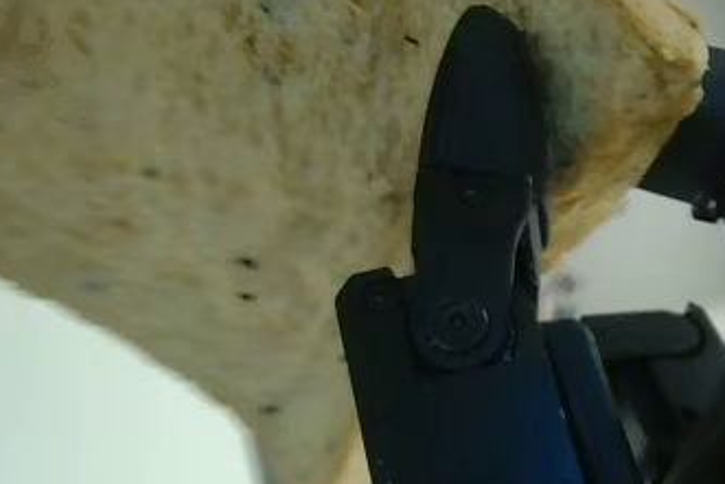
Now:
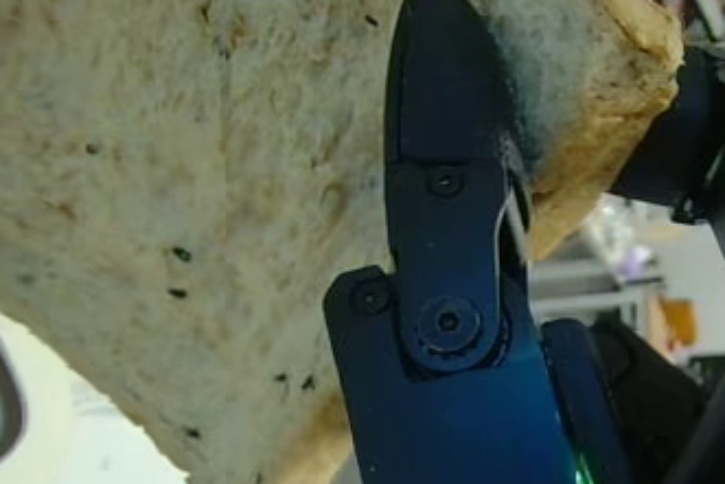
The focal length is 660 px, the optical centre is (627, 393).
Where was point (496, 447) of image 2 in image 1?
moved
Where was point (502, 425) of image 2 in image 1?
moved
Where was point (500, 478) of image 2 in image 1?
moved
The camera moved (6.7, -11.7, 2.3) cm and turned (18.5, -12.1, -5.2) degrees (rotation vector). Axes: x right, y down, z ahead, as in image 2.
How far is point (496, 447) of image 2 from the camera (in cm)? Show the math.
Match in image 1: it moved, so can't triangulate
Estimated depth ≈ 7.5 cm
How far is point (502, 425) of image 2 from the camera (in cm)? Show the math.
Match in image 1: it moved, so can't triangulate
Estimated depth ≈ 7.5 cm
